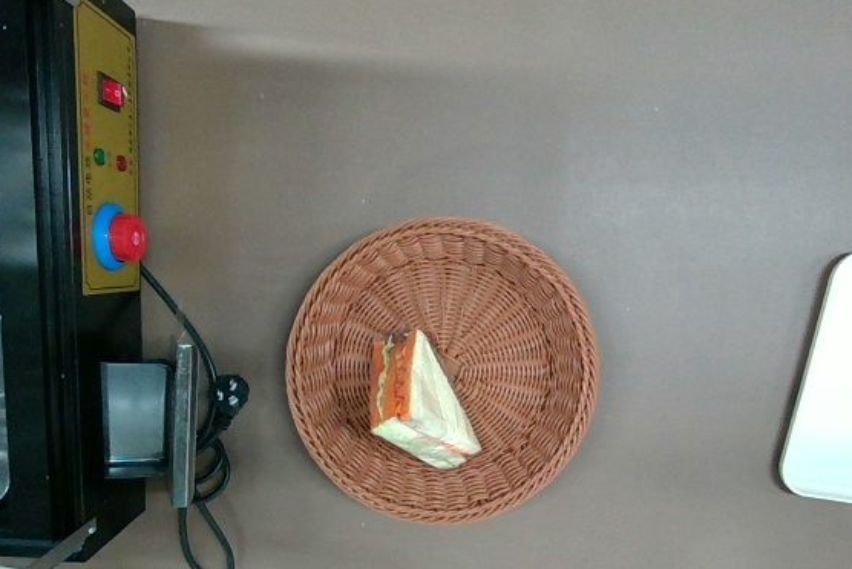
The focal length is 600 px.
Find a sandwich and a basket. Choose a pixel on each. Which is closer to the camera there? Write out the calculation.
Sandwich: at (420, 402), depth ≈ 49.8 cm
Basket: at (524, 289), depth ≈ 57.9 cm
Compare the depths: 49.8 < 57.9
Closer to the camera: sandwich
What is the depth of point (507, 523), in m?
0.638
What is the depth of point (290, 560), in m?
0.636
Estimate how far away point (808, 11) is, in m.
0.566
